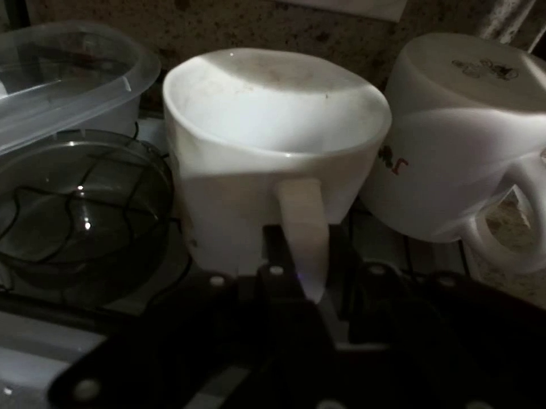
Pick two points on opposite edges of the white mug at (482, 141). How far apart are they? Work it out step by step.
Physical span ≈ 12.1 cm
Endpoints: (459, 238), (506, 45)
Span in the image = √((506 − 459)² + (238 − 45)²) = 199 px
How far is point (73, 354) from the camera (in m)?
0.21
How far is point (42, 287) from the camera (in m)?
0.21
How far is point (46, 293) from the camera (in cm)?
20.7
